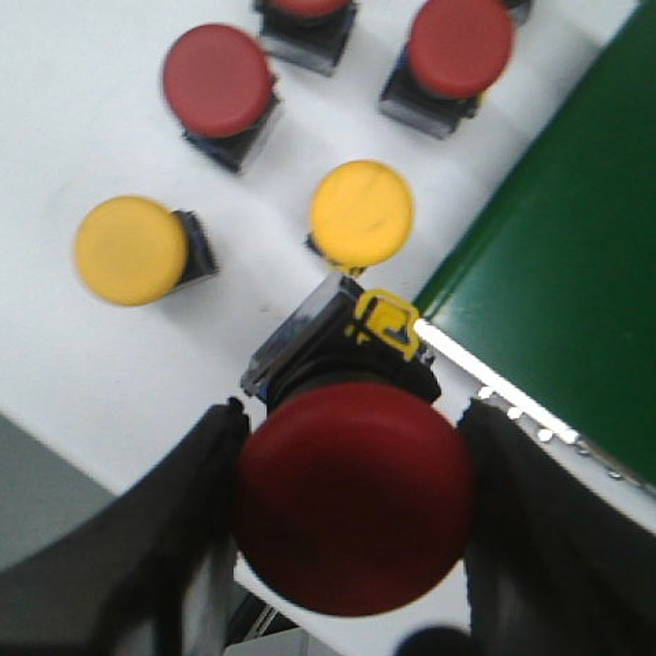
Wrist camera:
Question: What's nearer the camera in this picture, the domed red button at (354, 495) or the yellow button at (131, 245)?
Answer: the domed red button

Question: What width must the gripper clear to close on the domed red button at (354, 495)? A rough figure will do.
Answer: 0.04 m

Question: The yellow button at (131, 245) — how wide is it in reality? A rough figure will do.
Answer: 0.04 m

